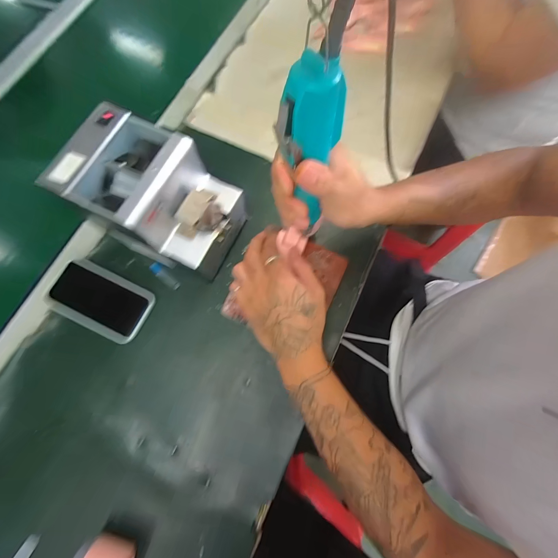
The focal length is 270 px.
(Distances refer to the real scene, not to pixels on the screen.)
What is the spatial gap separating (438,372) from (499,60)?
21.94 inches

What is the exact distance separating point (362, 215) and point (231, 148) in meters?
0.29

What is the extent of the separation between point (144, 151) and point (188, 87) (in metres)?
0.21

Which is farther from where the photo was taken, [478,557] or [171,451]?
[171,451]

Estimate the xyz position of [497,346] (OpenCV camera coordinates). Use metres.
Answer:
(0.225, 0.070, 0.277)

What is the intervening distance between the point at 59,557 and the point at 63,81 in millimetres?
1402

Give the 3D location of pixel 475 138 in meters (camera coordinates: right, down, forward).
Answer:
(0.434, -0.310, 0.591)

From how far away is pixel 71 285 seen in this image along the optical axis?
0.41 meters

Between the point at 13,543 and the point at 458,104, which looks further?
the point at 458,104

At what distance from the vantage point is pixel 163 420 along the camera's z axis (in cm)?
36.3

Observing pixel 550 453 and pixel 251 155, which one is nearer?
pixel 550 453

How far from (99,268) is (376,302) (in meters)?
0.55

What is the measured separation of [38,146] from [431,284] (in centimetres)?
154.9

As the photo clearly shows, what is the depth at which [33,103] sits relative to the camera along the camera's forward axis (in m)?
1.02

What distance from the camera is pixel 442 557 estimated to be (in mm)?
238

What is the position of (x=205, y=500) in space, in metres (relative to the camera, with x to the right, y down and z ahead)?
(-0.093, 0.281, 0.341)

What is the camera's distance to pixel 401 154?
46.0 cm

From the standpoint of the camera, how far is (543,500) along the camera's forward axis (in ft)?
0.66

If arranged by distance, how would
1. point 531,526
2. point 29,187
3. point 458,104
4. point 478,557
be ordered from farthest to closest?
point 29,187 > point 458,104 > point 478,557 > point 531,526

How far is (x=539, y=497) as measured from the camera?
0.20 m

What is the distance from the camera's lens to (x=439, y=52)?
1.672 feet

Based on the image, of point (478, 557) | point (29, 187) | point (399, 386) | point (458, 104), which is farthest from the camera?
point (29, 187)

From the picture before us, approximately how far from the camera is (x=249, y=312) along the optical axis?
1.036 ft
